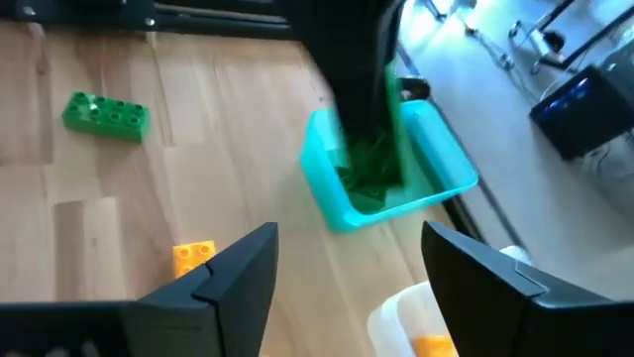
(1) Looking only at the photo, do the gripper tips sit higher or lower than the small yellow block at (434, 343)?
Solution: higher
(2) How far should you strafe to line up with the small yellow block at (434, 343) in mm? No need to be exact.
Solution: right by 97
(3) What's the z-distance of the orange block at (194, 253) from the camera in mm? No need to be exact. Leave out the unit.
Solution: 265
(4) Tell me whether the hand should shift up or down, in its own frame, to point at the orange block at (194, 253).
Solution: down
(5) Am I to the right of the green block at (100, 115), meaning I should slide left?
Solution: yes
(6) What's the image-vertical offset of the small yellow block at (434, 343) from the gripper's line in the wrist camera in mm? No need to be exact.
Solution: down by 202
